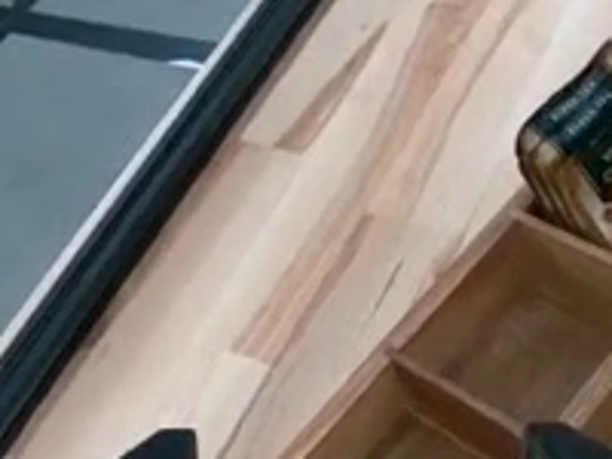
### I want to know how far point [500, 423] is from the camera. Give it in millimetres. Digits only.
349

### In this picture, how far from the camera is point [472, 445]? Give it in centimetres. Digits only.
37.2

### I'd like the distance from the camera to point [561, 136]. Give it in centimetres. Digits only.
37.9

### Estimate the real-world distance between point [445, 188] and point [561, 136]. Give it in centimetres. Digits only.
10.0

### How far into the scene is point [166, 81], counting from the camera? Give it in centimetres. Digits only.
189.9

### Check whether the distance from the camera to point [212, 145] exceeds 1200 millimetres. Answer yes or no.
no

